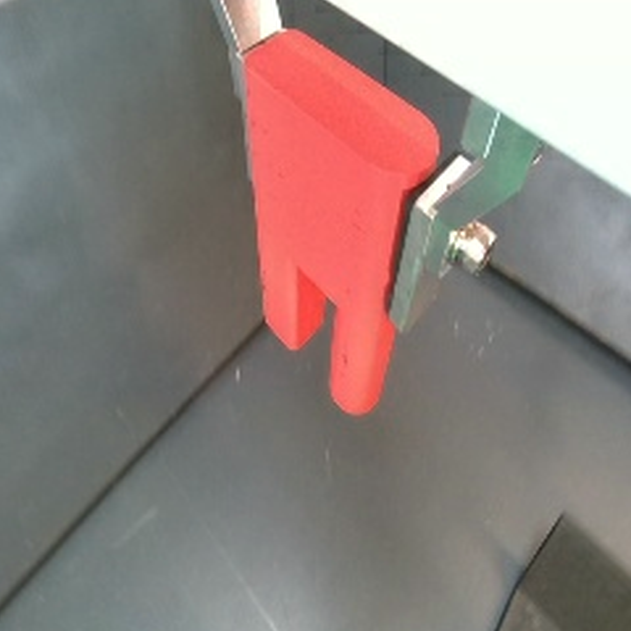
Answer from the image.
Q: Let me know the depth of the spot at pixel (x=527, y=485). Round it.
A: 0.26 m.
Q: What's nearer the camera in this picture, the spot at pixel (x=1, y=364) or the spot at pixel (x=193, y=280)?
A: The spot at pixel (x=1, y=364), by the look of it.
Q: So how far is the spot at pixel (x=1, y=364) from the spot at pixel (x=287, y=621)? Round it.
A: Straight line: 0.19 m.
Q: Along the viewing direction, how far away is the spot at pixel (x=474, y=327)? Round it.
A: Estimated at 0.31 m.
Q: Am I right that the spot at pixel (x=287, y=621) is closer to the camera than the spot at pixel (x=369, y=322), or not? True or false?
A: False.
